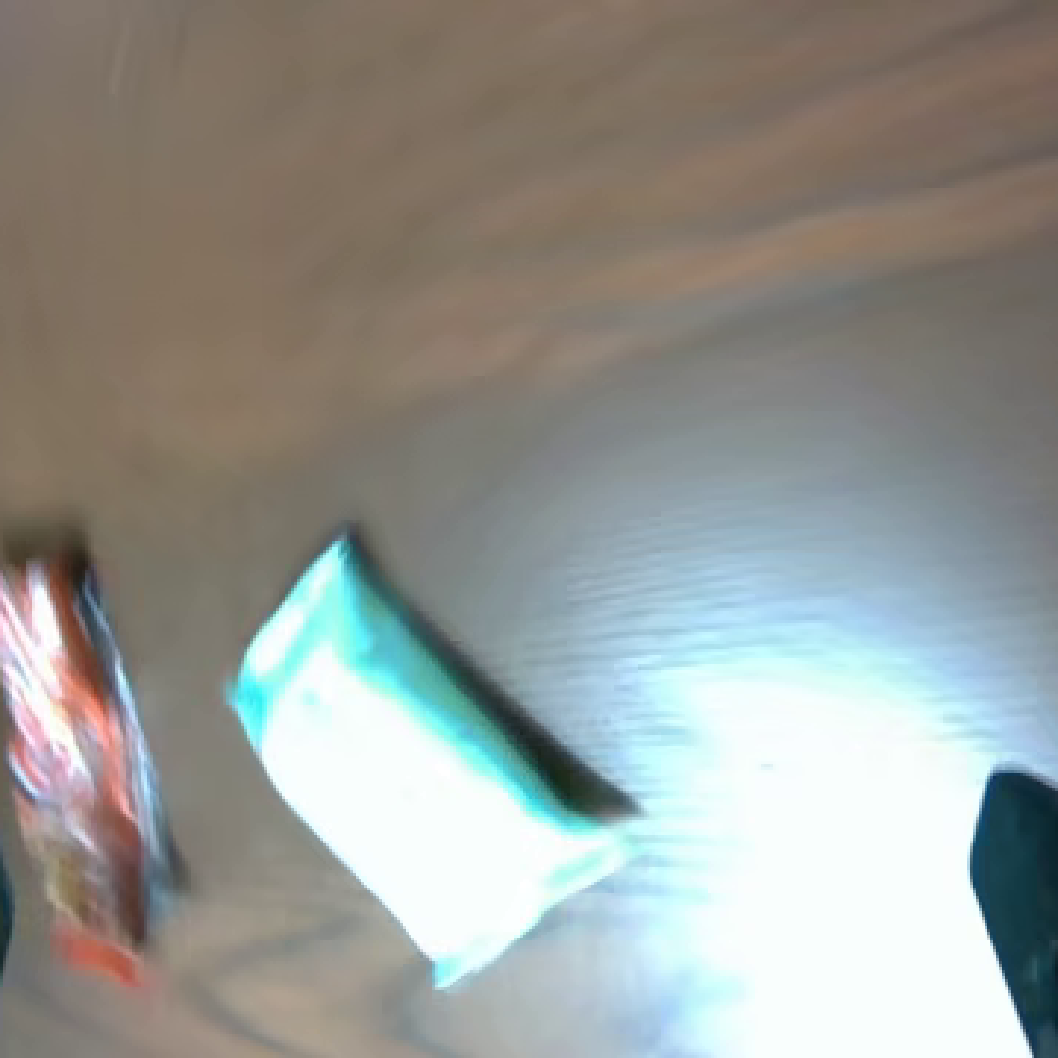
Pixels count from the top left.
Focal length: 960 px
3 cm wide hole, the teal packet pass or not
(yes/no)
No
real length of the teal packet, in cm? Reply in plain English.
Best guess, 12.9 cm.
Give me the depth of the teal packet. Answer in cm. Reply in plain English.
29.4 cm.
